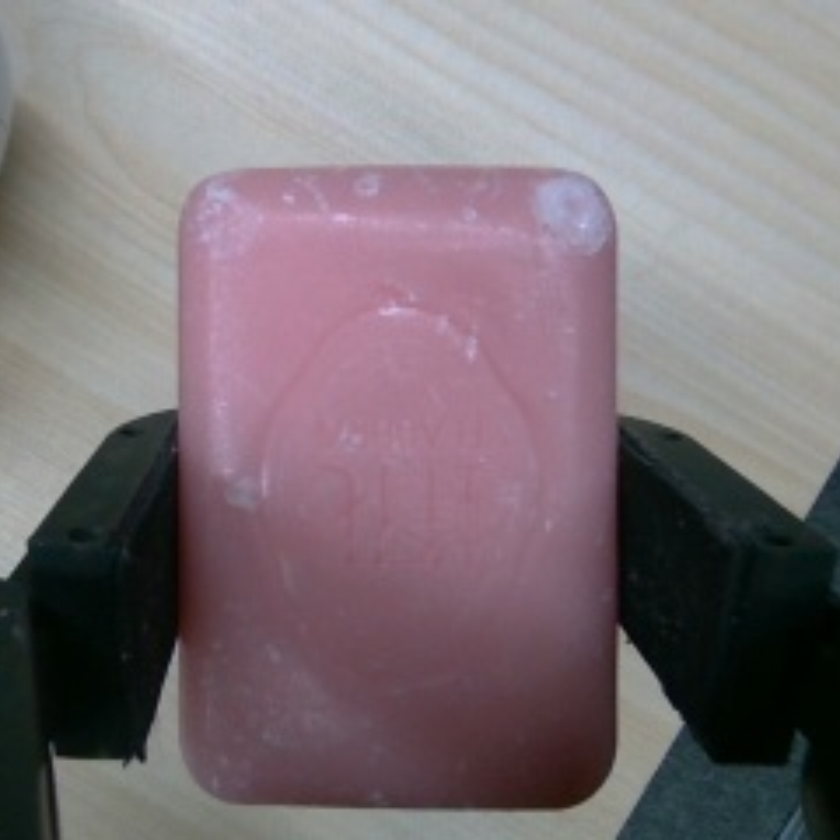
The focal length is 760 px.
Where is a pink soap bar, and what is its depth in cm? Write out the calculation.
Location: (400, 288)
Edges: (183, 488), (614, 488)
Size in pixels = 614 − 183 = 431 px
True size ≈ 4.8 cm
Distance from the camera = focal length × true size ÷ size in pixels = 760 × 4.8 ÷ 431 = 8.5 cm
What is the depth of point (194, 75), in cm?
18.5
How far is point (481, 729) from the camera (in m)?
0.083
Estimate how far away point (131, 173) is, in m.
0.185
